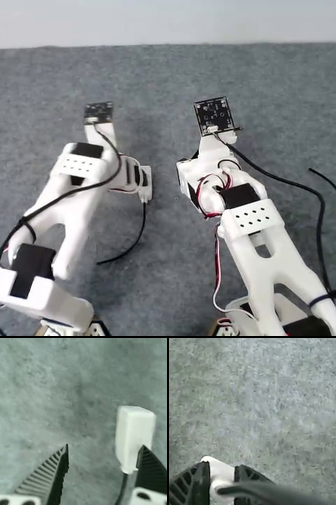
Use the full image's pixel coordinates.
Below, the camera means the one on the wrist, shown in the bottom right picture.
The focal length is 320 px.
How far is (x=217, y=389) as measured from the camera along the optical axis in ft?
0.746

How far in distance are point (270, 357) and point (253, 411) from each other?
0.043 meters

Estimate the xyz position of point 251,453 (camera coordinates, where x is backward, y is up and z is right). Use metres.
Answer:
(-0.214, -0.022, -0.001)

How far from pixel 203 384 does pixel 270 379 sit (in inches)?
1.92

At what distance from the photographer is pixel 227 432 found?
0.716 feet

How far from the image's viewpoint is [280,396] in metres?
0.225

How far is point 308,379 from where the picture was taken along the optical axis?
22.8 centimetres

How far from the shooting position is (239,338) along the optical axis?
9.38 inches

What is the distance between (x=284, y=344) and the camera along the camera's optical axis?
0.236 metres

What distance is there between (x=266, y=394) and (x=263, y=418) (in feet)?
0.058

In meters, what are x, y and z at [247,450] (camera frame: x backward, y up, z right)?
(-0.214, -0.020, -0.003)

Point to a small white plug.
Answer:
(218, 486)

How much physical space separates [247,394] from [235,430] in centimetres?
2.8

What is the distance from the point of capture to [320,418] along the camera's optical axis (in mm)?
220

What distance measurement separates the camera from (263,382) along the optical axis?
0.748ft
